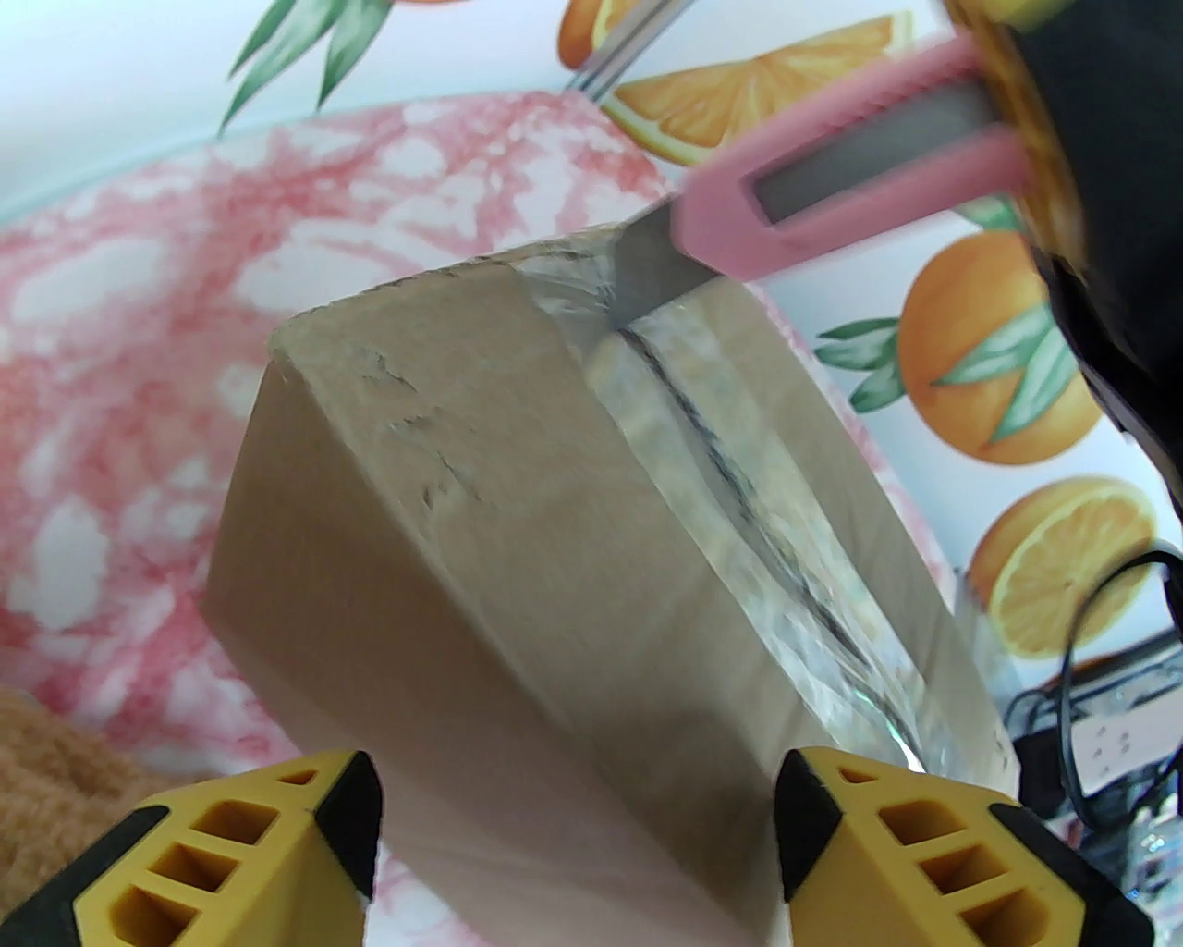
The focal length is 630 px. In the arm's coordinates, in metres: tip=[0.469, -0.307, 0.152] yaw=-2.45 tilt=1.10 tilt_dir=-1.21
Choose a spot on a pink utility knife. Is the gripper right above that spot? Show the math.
Pink utility knife: at (831, 157)
Going straight down, the gripper lands at: (542, 764)
Error right in the image ≈ 0.007 m
Error up in the image ≈ 0.077 m
Image right, in the arm's axes = (cos(yaw), sin(yaw)) = (cos(-2.45), sin(-2.45)) = (-0.770, -0.638)
Image up, in the arm's axes = (-sin(yaw), cos(yaw)) = (0.638, -0.770)
Move = error right · image right + error up · image up = 0.007 · (-0.770, -0.638) + 0.077 · (0.638, -0.770) = (0.044, -0.064) m
Target = tip + move = (0.469, -0.307) + (0.044, -0.064) = (0.513, -0.371) m
Distance to move = √(0.044² + (-0.064)²) = 0.078 m
Lined up (within 0.02 m)? 0.078 ≥ 0.02, so no
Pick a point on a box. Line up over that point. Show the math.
Box: at (481, 519)
Going straight down, the gripper lands at: (542, 764)
Error right in the image ≈ -0.021 m
Error up in the image ≈ 0.030 m
Image right, in the arm's axes = (cos(yaw), sin(yaw)) = (cos(-2.45), sin(-2.45)) = (-0.770, -0.638)
Image up, in the arm's axes = (-sin(yaw), cos(yaw)) = (0.638, -0.770)
Move = error right · image right + error up · image up = -0.021 · (-0.770, -0.638) + 0.030 · (0.638, -0.770) = (0.035, -0.010) m
Target = tip + move = (0.469, -0.307) + (0.035, -0.010) = (0.504, -0.317) m
Distance to move = √(0.035² + (-0.010)²) = 0.036 m
Lined up before moving (within 0.02 m)? 0.036 ≥ 0.02, so no
